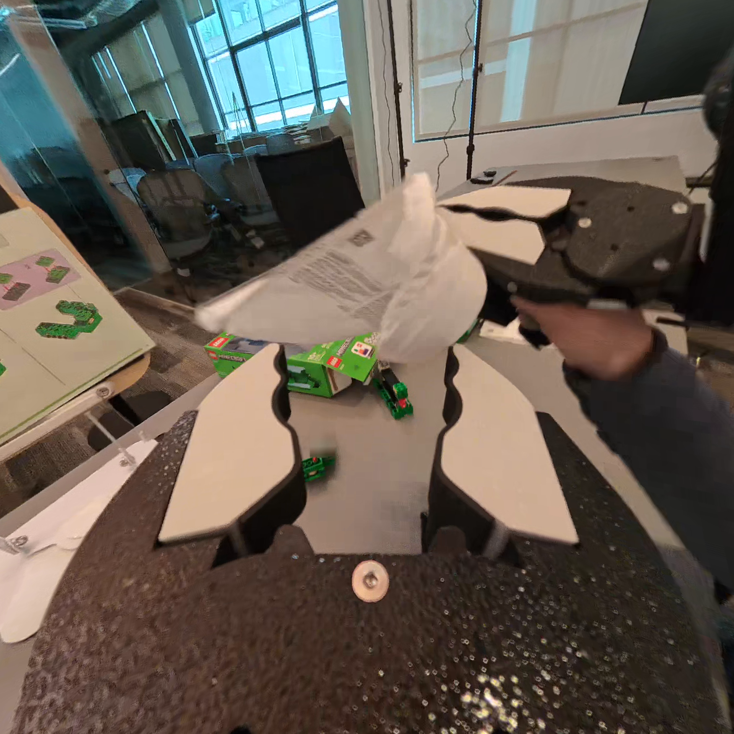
Where along the depth axis is the grey worktop located at (369, 488), counting from the camera?
Depth: 0.40 m.
Answer this for the image: the instruction booklet located at (51, 314) closer to the camera than the green lego box located at (329, 367)? Reply YES or NO.
YES
what is distance of the white paper bag located at (357, 274) to the camera
Maybe 0.14 m.
If I drew a straight line from the instruction booklet located at (51, 314) to the green lego box located at (329, 367), how long would it be?
~0.33 m
Which of point (661, 126) and point (323, 15) is the camera farther from?
Point (323, 15).
